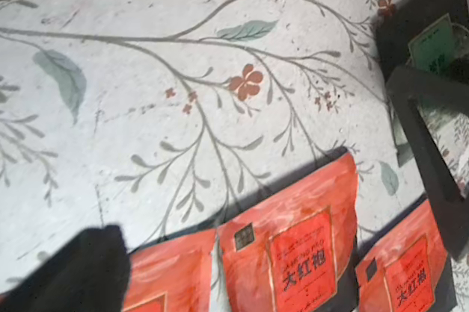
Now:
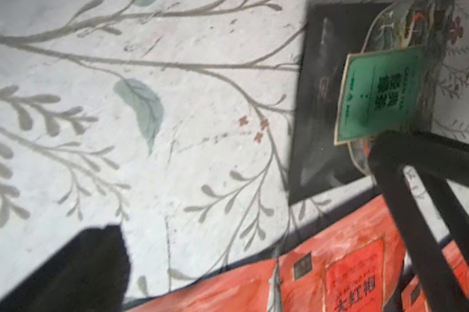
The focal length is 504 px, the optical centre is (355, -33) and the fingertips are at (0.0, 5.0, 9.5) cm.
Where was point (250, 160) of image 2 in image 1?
[181, 131]
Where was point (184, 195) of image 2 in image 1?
[114, 165]
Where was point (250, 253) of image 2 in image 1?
[189, 224]
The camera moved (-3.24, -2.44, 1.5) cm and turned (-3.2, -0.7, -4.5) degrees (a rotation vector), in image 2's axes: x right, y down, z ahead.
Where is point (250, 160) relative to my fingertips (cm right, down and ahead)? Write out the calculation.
Same point in image 1: (181, 131)
Lens distortion: small
Corrected for the turn = (181, 131) rotated by (3.2, 0.7, 4.5) degrees = (180, 86)
Disparity in y = 86 - 160 = -74 px
Pixels from centre = 86 - (-33) = 119 px
Depth = (focal length * move down - pixels from centre * move ahead) / disparity = (504 * (-2.44) - 119 * 1.5) / (-74) = (-1229.76 - 178.5) / (-74) = -1408.26 / (-74) = 19.0 cm
Right of the camera ≈ -4.0 cm
Down from the camera ≈ 6.9 cm
From the fingertips = (right, down, depth) - fingertips = (-4.0, 6.9, 19.0) - (0.0, 5.0, 9.5) = (-4.0, 1.9, 9.5) cm
Is that point where the fingertips would close? no
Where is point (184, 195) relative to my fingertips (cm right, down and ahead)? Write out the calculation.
Same point in image 1: (114, 165)
Lens distortion: small
Corrected for the turn = (114, 165) rotated by (3.2, 0.7, 4.5) degrees = (113, 114)
Disparity in y = 114 - 195 = -81 px
Pixels from centre = 114 - (-33) = 147 px
Depth = (focal length * move down - pixels from centre * move ahead) / disparity = (504 * (-2.44) - 147 * 1.5) / (-81) = (-1229.76 - 220.5) / (-81) = -1450.26 / (-81) = 17.9 cm
Right of the camera ≈ -6.1 cm
Down from the camera ≈ 7.6 cm
From the fingertips = (right, down, depth) - fingertips = (-6.1, 7.6, 17.9) - (0.0, 5.0, 9.5) = (-6.1, 2.6, 8.4) cm
Is that point where the fingertips would close? no
